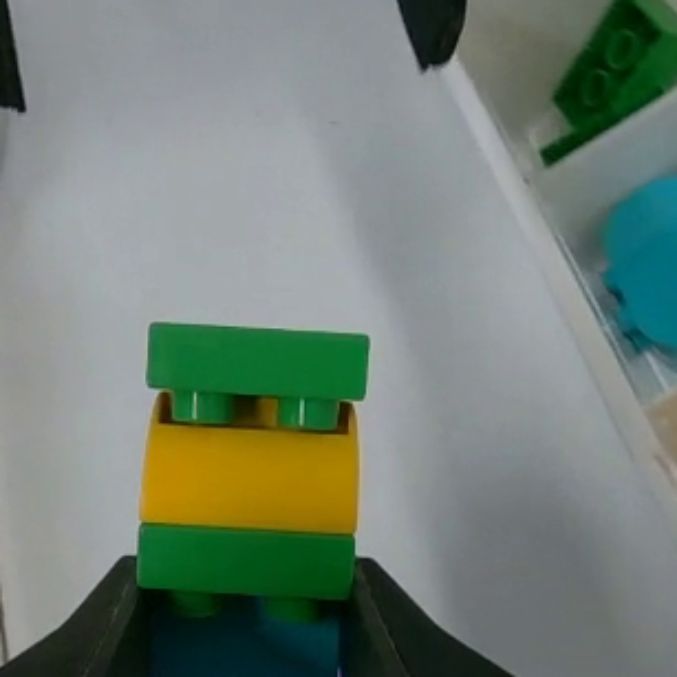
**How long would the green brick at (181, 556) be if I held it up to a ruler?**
I'd say 1.2 inches.

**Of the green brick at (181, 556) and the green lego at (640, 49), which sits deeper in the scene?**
The green lego is further.

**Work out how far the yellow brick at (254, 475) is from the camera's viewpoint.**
Roughly 5.0 inches from the viewpoint.

